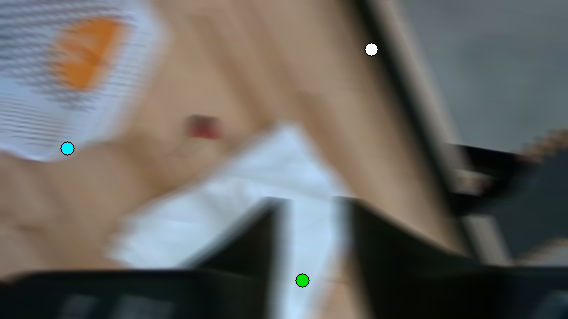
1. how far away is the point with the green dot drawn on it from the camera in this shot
310 mm.
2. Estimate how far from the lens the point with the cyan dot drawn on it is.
200 mm.
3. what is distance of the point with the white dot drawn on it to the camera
293 mm.
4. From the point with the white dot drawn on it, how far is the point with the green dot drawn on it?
254 mm.
